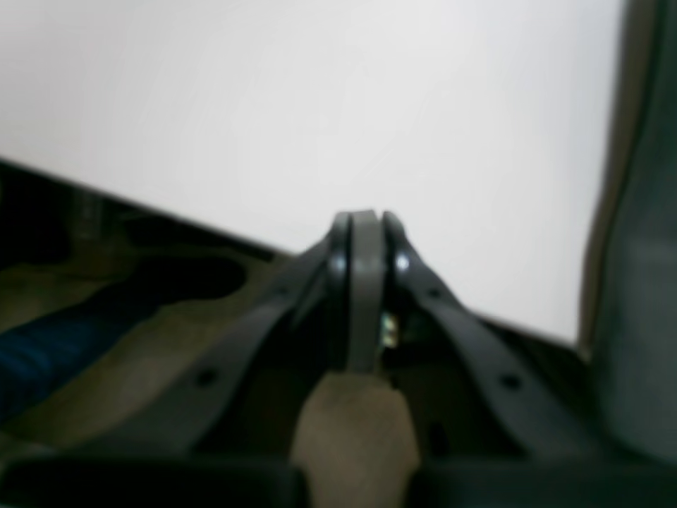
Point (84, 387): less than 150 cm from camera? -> Yes
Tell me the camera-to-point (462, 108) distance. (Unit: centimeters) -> That's 11.6 cm.
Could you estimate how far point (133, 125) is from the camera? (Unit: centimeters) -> It's about 12.3 cm away.
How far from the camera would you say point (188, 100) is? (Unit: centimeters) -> Around 12.0 cm.
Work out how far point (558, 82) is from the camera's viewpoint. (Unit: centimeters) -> Somewhere near 11.2 cm.
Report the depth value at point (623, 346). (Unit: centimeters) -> Point (623, 346) sits about 13.0 cm away.
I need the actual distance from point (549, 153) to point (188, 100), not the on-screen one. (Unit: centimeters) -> That's roughly 11.3 cm.
